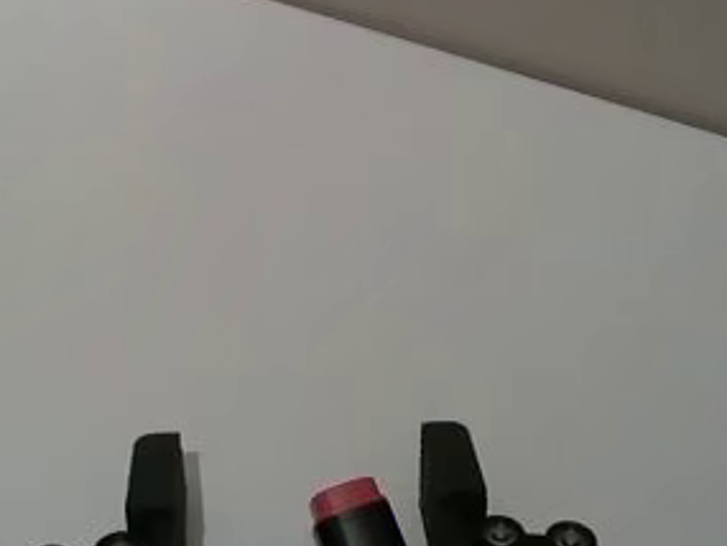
Q1. Does the gap between the lens and point x=656, y=118 exceed 400 mm?
(A) No
(B) Yes
A1. (A) No

Q2. Does the gap between the lens and point x=386, y=215 exceed 200 mm?
(A) Yes
(B) No
A2. (A) Yes

Q3. Does the gap between the lens and point x=411, y=526 exceed 110 mm?
(A) No
(B) Yes
A3. (B) Yes

Q4. Does the gap between the lens and point x=174, y=409 exceed 80 mm?
(A) Yes
(B) No
A4. (A) Yes

